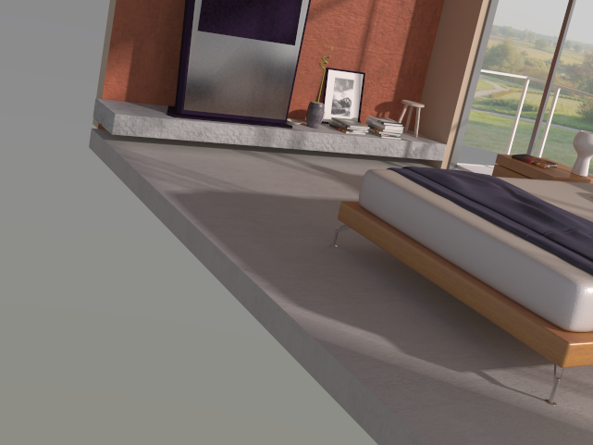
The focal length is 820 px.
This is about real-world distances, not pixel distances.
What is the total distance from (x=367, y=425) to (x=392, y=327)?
0.80 meters

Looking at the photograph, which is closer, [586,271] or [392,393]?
[392,393]

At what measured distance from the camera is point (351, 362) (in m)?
3.81

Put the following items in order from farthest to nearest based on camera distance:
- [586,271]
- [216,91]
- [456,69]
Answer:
1. [456,69]
2. [216,91]
3. [586,271]

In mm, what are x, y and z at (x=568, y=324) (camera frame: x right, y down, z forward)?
(1247, 465, 3826)

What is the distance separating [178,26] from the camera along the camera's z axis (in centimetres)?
726

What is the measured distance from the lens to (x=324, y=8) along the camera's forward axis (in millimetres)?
7906

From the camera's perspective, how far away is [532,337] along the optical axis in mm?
3916

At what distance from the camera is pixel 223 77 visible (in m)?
7.14

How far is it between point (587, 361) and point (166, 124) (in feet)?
13.8

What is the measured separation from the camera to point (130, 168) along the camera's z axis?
628 cm

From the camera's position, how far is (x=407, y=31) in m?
8.47

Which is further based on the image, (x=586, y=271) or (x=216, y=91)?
(x=216, y=91)

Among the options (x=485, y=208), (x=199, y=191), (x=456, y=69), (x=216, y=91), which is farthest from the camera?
(x=456, y=69)

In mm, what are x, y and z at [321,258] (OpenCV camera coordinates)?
(154, 222, 5106)

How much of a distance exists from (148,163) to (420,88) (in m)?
3.57

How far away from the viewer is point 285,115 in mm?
7551

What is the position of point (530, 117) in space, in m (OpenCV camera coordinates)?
(7.01, -3.17, 24.64)

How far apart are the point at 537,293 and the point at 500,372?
429 millimetres

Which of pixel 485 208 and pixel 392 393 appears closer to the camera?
pixel 392 393

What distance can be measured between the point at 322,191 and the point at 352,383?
3.16 meters

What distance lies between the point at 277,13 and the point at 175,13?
907 mm

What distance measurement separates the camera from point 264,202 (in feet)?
19.9
